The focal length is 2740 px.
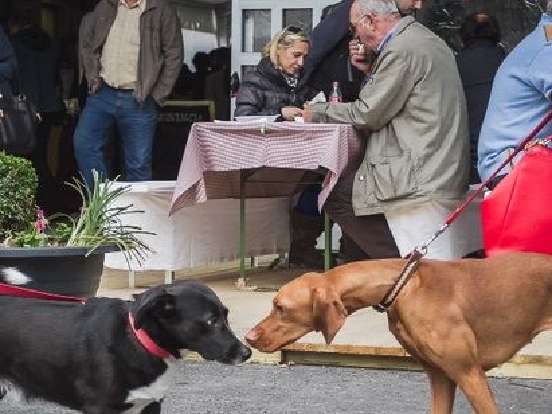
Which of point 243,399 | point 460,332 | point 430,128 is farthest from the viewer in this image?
point 430,128

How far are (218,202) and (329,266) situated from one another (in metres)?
0.88

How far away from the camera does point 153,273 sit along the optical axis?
57.6ft

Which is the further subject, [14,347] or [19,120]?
[19,120]

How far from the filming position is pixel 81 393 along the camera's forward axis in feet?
25.4

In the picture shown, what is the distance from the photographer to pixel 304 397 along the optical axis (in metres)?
10.7

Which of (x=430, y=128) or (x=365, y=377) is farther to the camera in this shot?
(x=430, y=128)

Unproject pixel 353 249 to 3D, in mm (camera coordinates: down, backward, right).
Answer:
(247, -15996, 454)

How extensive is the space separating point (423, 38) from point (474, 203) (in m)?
1.27

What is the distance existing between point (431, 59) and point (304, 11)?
17.3ft

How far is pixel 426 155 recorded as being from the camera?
1399 cm

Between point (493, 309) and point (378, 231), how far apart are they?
7.15 m

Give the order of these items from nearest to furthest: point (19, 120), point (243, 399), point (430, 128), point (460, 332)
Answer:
point (460, 332)
point (243, 399)
point (430, 128)
point (19, 120)

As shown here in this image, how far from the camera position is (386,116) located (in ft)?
46.4

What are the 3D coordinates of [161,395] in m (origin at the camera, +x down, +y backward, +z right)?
(0.53, -7.75, -0.32)

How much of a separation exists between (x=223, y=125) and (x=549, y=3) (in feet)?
12.2

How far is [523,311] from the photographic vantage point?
24.0 feet

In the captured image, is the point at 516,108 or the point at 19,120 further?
the point at 19,120

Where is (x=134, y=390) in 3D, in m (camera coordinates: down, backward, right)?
(0.51, -7.63, -0.39)

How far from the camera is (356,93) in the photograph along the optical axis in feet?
56.2

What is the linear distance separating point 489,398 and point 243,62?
12.5 meters

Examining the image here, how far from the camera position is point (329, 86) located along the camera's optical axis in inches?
681

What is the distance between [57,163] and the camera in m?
26.3
